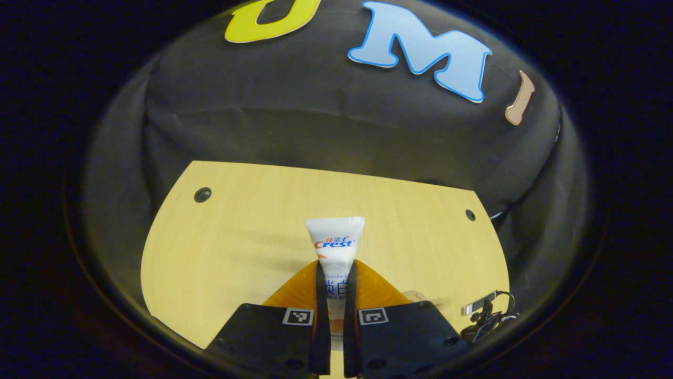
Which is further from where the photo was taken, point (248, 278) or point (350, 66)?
point (350, 66)

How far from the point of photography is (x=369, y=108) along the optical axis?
1.336ft

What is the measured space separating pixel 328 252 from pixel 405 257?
0.329 meters

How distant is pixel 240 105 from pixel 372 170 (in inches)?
20.17

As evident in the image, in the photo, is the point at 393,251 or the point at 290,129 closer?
the point at 393,251

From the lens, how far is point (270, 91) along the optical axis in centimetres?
37.0

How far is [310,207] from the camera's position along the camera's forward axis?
0.429 meters

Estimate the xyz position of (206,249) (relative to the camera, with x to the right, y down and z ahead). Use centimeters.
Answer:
(-30.2, 15.2, 27.6)

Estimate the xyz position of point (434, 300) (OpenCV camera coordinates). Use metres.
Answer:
(0.245, 0.311, 0.276)

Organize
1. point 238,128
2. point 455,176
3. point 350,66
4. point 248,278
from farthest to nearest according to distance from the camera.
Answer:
1. point 455,176
2. point 238,128
3. point 350,66
4. point 248,278

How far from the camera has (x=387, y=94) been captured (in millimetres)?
370

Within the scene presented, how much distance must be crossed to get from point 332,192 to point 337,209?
0.067 meters

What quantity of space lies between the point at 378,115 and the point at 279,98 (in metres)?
0.290

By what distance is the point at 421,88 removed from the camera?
338 mm

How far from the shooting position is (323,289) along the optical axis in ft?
0.312

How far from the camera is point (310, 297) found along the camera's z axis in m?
0.084

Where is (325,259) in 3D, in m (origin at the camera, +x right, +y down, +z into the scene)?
(-0.009, 0.062, 0.124)

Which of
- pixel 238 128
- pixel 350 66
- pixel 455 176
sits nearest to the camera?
pixel 350 66

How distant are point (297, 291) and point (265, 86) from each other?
52.7cm

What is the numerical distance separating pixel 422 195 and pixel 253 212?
557 mm

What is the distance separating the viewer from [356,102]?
398 mm

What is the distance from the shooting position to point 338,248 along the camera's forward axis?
12.5 centimetres
